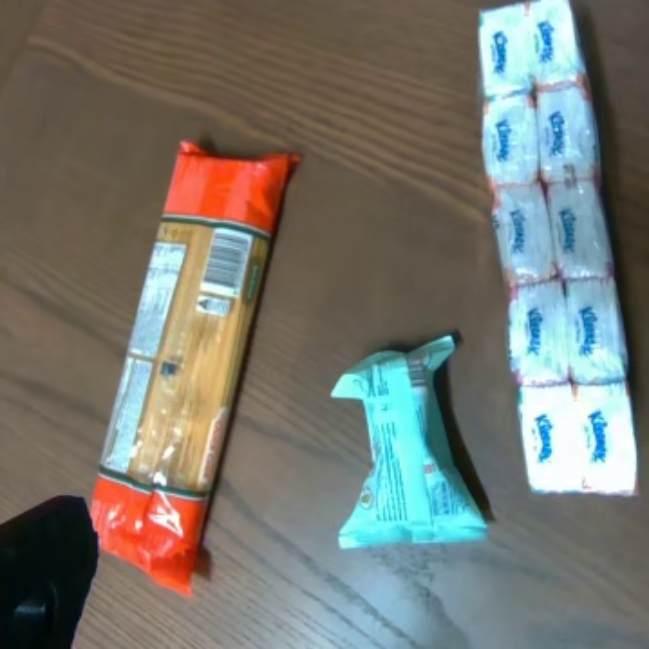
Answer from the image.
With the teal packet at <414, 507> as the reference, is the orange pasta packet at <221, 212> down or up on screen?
up
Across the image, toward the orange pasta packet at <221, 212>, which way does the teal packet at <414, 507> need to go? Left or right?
left
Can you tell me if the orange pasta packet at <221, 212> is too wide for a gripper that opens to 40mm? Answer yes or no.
yes
